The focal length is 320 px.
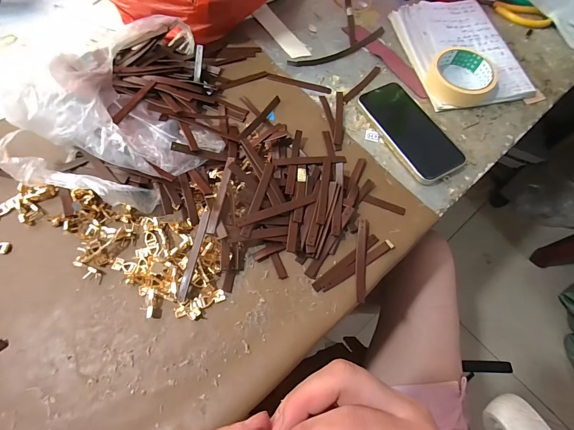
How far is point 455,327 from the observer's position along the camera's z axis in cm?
50.2

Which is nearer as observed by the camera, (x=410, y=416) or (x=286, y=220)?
(x=410, y=416)

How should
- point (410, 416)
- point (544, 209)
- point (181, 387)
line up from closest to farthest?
point (410, 416) → point (181, 387) → point (544, 209)

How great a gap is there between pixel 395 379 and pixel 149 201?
44.6 centimetres

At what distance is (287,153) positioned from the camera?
411 mm

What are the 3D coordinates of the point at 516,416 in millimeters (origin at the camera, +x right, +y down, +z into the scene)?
(287, 252, 400)

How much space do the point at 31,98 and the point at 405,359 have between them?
57.6cm

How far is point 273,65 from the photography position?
1.562 ft

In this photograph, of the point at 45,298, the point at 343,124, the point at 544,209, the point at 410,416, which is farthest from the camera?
the point at 544,209

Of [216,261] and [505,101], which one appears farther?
[505,101]

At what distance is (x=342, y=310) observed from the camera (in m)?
0.332

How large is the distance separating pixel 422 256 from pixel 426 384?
0.189 m

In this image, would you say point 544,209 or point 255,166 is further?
point 544,209

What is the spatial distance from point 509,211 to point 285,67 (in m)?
1.200

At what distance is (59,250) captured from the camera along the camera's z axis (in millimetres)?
346

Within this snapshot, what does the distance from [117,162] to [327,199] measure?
0.757 ft

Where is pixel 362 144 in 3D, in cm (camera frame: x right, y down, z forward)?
(10.3, -9.6, 43.0)

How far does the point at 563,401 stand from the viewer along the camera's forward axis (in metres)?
0.958

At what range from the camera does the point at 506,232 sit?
1264mm

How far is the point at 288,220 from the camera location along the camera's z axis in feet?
1.178

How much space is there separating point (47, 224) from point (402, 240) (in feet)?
1.330

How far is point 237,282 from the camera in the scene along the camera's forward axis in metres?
0.342

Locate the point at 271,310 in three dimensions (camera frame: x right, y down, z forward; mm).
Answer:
(-16, 99, 331)
